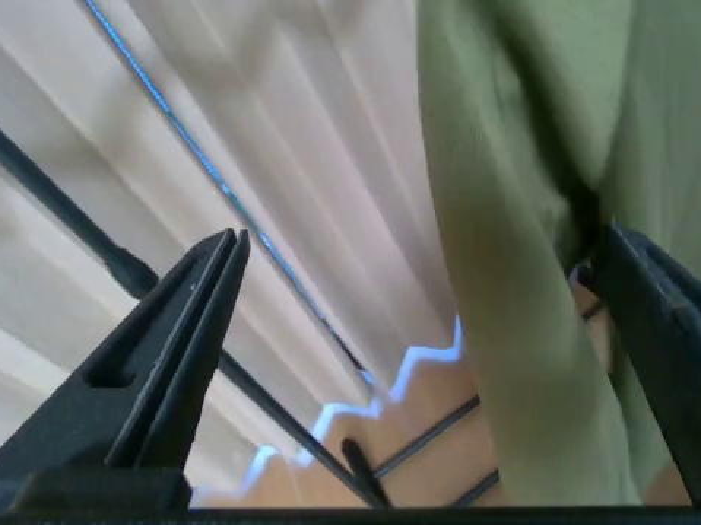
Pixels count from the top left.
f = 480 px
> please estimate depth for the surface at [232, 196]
I'd say 767 millimeters.
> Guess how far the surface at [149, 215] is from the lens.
Around 790 millimeters.
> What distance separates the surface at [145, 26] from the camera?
Around 597 millimeters.
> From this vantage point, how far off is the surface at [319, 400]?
Estimated at 1203 millimeters.
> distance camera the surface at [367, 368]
About 1121 millimeters.
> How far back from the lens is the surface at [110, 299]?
826 millimeters or so.
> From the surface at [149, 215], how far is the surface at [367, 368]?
About 592 millimeters, straight-line.
